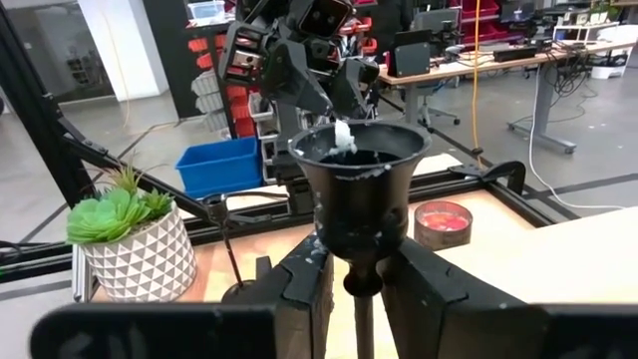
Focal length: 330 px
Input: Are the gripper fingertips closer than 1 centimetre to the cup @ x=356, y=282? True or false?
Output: False
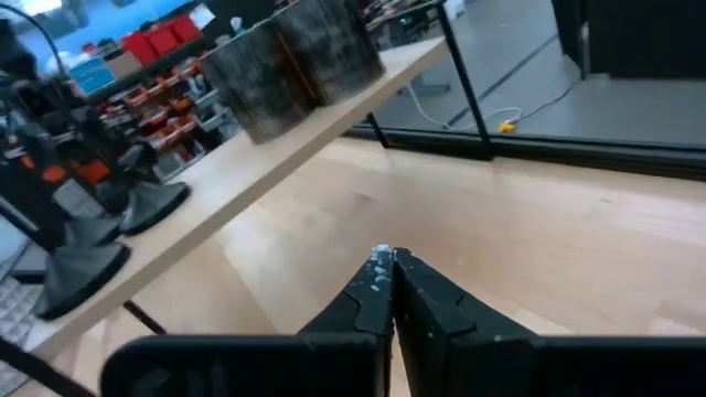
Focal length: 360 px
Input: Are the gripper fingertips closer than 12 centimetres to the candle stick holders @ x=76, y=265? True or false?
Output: False
